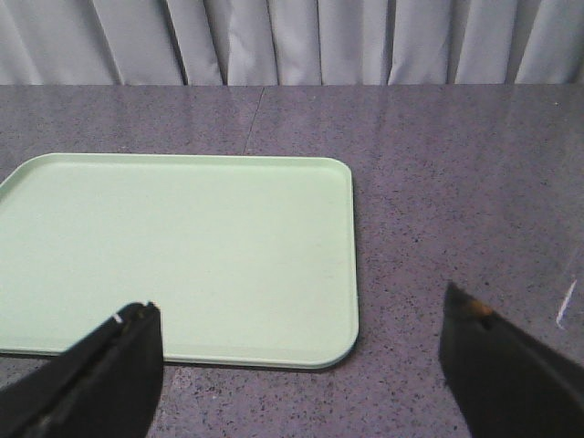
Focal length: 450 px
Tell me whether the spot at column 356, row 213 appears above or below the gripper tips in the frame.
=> The spot at column 356, row 213 appears above the gripper tips in the frame.
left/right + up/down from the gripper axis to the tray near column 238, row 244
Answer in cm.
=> The gripper should go 5.2 cm left and 10.5 cm down.
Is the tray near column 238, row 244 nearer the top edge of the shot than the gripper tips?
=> Yes.
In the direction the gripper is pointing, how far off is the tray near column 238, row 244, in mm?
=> About 278 mm along the axis.
